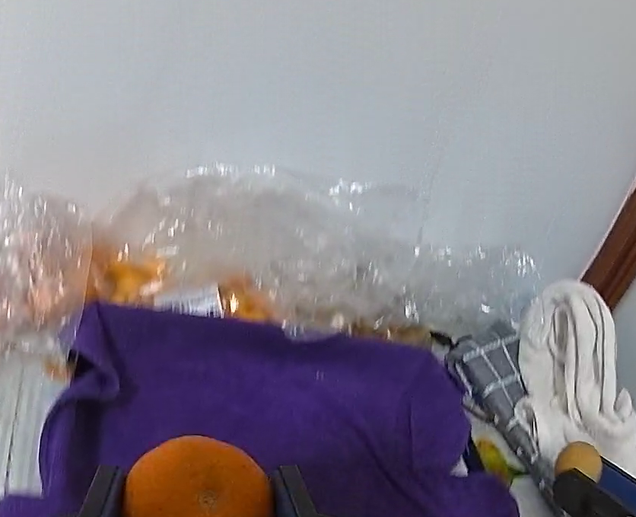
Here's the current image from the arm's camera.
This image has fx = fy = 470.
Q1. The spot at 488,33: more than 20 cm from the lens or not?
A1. Yes

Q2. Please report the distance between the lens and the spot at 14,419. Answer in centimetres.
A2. Roughly 26.0 cm from the viewpoint.

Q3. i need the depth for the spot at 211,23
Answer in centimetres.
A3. The depth is 35.9 cm.

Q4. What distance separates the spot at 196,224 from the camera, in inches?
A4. I'd estimate 15.9 in.

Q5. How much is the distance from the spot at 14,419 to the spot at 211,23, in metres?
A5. Around 0.351 m, point to point.

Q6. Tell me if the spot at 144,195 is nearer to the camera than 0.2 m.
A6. No

